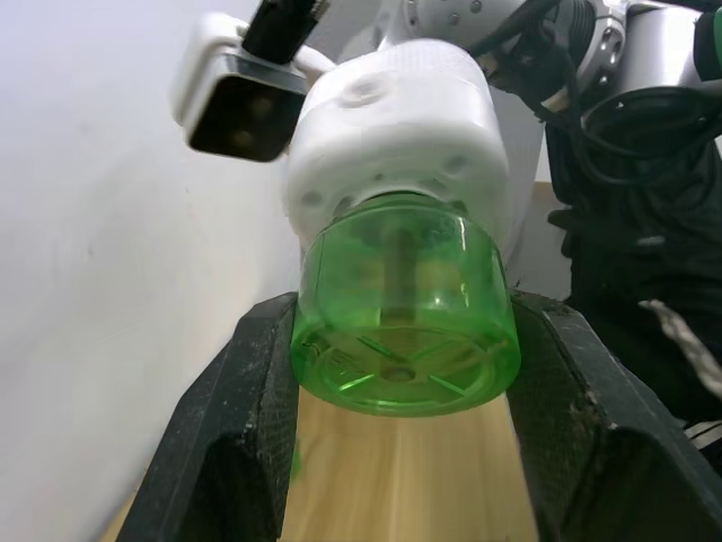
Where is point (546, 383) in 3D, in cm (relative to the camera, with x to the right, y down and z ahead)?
(3.1, 1.9, 7.2)

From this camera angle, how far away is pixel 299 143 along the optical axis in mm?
101

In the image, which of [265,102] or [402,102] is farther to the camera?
[265,102]

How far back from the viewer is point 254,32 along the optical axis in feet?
0.469

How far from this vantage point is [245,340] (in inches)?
2.92

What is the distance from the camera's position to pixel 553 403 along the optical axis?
7.0 centimetres

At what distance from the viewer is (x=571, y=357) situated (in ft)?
0.217

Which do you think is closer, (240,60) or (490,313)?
(490,313)

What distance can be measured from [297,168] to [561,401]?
0.069 meters

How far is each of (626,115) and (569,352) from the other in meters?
0.219

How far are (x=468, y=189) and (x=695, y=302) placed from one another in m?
0.773

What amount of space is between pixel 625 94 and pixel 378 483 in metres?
0.331

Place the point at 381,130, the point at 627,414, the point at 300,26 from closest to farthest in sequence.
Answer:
the point at 627,414 < the point at 381,130 < the point at 300,26

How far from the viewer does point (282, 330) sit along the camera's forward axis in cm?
7.9

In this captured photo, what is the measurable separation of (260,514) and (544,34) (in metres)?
0.234

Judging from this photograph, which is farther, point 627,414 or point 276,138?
point 276,138

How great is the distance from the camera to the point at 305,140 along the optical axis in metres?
0.099

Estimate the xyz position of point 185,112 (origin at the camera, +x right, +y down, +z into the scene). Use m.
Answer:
(-0.060, -0.055, 0.156)

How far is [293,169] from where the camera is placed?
9.9 cm

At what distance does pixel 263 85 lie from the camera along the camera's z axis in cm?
14.8

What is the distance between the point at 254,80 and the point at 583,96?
0.591 feet

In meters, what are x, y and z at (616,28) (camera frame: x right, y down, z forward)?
(0.130, -0.120, 0.219)

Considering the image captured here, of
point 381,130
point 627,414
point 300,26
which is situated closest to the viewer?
point 627,414
